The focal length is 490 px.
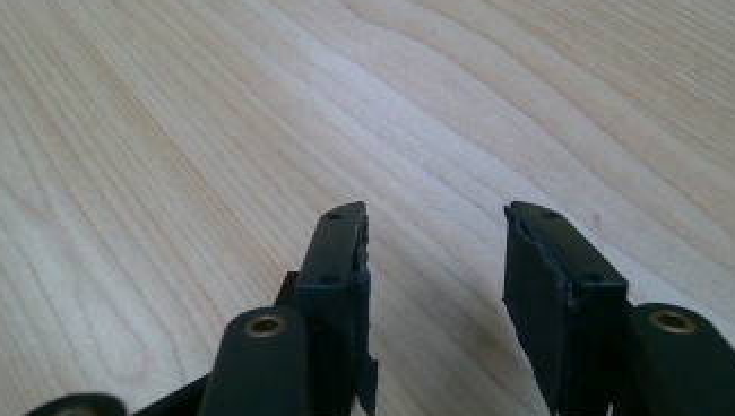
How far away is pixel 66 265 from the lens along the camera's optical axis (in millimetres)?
129

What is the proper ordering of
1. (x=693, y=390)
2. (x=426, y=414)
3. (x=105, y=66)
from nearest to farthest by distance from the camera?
(x=693, y=390) < (x=426, y=414) < (x=105, y=66)

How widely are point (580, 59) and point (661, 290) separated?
0.072 meters

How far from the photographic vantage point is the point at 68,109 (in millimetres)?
150

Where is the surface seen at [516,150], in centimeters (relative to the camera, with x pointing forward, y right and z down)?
(13.4, 4.1, -1.6)

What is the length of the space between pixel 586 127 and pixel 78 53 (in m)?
0.157

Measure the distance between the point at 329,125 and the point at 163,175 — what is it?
47 mm

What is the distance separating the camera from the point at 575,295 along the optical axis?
6.7 centimetres

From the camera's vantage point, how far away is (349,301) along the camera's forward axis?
0.070m

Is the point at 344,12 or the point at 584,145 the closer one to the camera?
the point at 584,145

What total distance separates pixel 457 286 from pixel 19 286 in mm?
109

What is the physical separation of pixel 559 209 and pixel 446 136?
0.120 feet

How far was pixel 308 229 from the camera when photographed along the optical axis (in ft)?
0.421

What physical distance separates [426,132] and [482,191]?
2.4 centimetres

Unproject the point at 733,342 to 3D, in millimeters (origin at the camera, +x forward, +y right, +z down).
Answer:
(108, 85, 31)

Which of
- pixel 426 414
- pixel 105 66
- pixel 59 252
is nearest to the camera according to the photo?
pixel 426 414

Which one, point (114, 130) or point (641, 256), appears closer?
point (641, 256)

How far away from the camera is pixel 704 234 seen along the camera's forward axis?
120mm

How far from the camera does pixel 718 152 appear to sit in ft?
0.424

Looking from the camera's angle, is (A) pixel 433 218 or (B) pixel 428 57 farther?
(B) pixel 428 57

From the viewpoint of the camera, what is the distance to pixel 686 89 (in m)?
0.139

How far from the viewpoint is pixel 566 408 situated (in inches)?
2.81

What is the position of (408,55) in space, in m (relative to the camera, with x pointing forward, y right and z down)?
(0.151, 0.013, -0.047)
